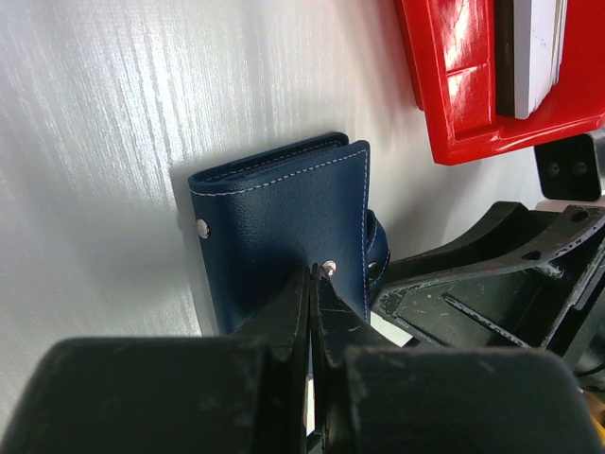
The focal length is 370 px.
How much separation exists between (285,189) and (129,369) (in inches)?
3.83

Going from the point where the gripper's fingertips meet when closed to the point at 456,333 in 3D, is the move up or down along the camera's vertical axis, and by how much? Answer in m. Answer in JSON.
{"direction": "down", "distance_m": 0.033}

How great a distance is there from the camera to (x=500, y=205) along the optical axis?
23.9 cm

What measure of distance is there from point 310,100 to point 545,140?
0.348 feet

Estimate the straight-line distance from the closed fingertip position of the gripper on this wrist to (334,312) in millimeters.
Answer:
55

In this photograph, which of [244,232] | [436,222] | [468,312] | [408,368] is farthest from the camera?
[436,222]

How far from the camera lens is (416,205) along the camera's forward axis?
0.751 feet

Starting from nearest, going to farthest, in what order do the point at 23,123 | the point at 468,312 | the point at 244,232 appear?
the point at 23,123 < the point at 244,232 < the point at 468,312

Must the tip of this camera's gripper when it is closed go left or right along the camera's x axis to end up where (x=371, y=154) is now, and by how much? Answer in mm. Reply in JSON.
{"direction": "right", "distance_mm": 31}

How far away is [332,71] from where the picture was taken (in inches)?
5.72

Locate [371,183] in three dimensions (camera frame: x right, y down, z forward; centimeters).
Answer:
(3.2, -2.3, 18.8)

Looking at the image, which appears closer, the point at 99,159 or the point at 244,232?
the point at 99,159

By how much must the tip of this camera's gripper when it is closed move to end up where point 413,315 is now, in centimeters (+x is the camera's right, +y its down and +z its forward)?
(5.0, 2.3, 2.7)

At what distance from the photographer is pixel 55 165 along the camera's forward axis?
0.091m

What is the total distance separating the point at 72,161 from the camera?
9.4cm

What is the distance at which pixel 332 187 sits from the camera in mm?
142

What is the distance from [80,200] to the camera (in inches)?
3.85

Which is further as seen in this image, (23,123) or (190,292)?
(190,292)

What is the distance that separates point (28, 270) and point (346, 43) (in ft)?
0.432

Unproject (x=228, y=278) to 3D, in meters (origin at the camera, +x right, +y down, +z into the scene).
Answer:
(-0.027, 0.017, 0.127)

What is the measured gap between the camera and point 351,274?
0.170m

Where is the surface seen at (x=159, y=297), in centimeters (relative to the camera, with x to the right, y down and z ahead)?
(-5.0, 2.4, 12.4)

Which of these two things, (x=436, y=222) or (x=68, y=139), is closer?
(x=68, y=139)

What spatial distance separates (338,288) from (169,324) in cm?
7.3

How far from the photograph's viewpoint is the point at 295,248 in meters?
0.139

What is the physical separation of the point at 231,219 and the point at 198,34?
55 mm
